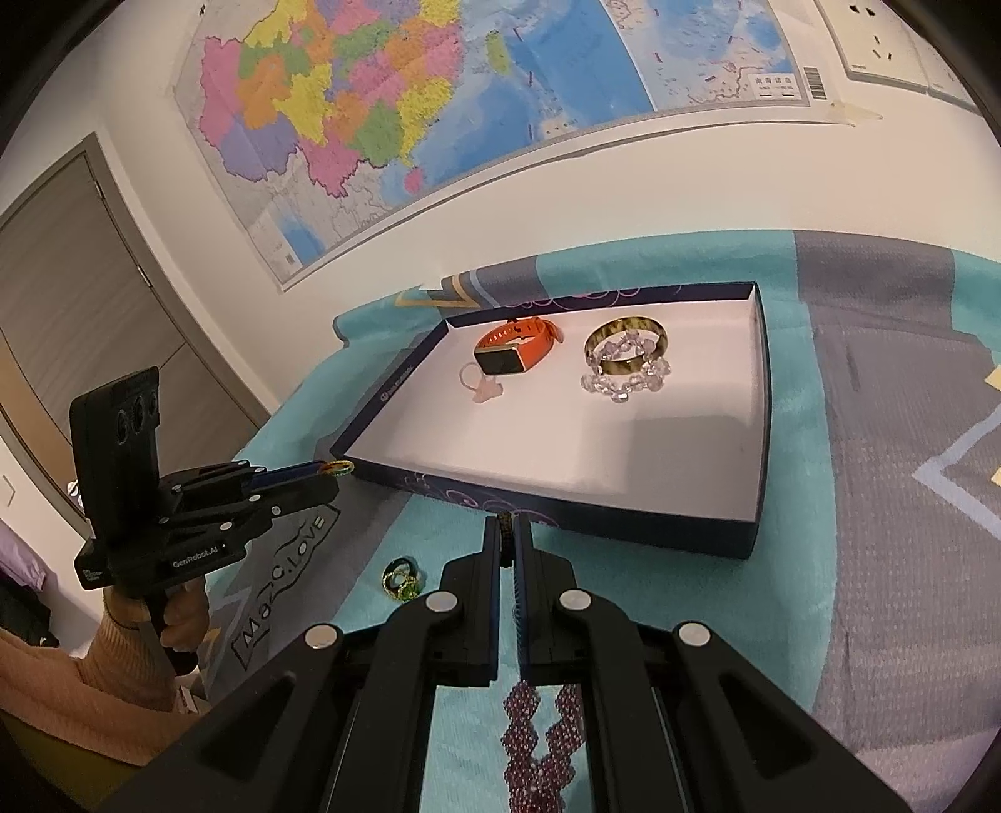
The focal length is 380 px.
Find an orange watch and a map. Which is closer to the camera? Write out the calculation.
Orange watch: pixel (498, 354), depth ~ 29.6 cm
Map: pixel (318, 154), depth ~ 38.0 cm
Compare the depths: 29.6 < 38.0
Closer: orange watch
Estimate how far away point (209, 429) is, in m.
1.14
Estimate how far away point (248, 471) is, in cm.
20.7
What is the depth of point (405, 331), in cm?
53.3
